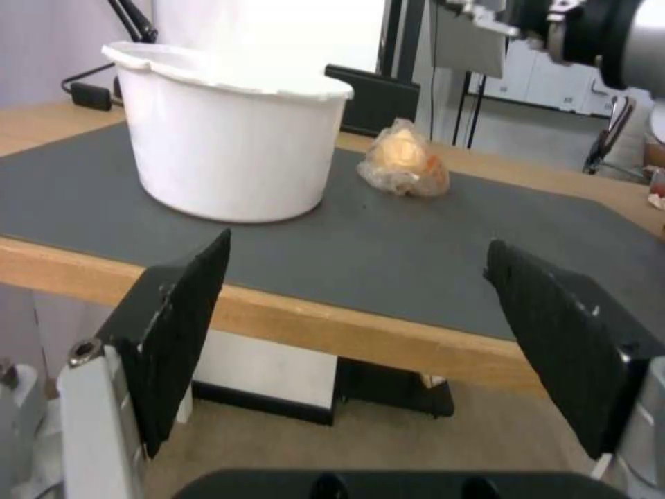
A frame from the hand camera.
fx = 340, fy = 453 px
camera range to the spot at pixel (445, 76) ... 2.80 m
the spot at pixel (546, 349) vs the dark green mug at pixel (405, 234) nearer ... Not in the image
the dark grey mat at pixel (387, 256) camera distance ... 0.30 m
